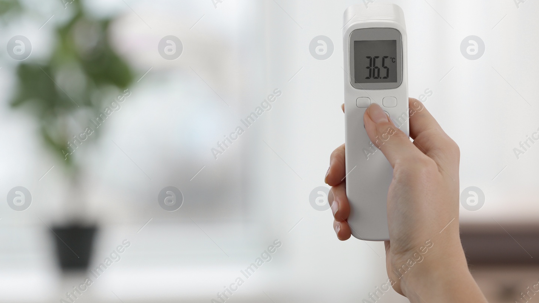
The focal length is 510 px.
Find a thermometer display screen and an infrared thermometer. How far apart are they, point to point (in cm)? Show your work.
Thermometer display screen: pixel (375, 61), depth ≈ 32.8 cm
Infrared thermometer: pixel (365, 90), depth ≈ 32.9 cm
Offset across the image ≈ 2.0 cm
Depth offset = 32.9 - 32.8 = 0.1 cm
Distance = sqrt(offset across the image^2 + depth offset^2) = sqrt(2.0^2 + 0.1^2) = 2.0 cm
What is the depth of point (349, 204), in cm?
33.3
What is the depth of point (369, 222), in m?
0.33
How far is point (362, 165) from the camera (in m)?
0.33
